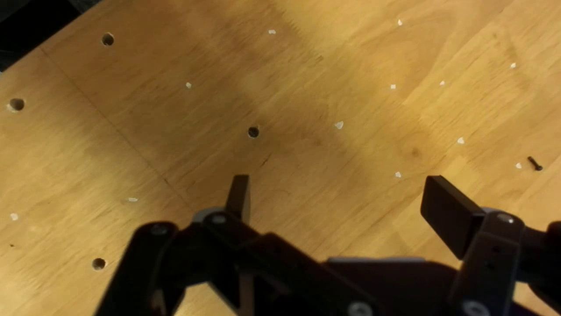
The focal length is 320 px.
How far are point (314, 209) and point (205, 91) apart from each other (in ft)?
0.455

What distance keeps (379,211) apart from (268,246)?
0.226 m

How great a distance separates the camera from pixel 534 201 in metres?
0.326

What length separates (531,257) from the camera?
0.113m

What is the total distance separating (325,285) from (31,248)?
0.268 metres

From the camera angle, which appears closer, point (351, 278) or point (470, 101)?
point (351, 278)

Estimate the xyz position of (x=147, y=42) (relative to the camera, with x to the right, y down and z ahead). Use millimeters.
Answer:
(-109, -96, 264)

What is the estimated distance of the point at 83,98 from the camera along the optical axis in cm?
25.4

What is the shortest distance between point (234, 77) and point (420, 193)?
201mm

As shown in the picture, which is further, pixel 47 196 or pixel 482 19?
pixel 482 19

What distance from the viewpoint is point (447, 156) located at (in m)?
0.309

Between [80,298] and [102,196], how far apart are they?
0.266 ft

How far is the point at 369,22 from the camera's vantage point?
0.974 ft

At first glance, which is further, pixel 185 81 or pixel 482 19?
pixel 482 19

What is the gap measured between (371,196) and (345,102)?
0.294ft

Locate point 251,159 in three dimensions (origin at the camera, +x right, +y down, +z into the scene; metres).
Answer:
(-0.026, 0.000, 0.276)

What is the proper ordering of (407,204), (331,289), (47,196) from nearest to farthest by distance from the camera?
(331,289)
(47,196)
(407,204)

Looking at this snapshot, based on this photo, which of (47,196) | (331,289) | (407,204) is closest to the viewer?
(331,289)

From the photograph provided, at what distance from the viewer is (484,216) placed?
0.120m

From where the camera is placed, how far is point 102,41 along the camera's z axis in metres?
0.259

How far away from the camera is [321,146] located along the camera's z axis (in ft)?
0.942

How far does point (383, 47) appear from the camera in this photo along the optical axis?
299 mm

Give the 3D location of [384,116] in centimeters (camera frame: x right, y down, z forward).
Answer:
(9.5, -4.0, 29.8)
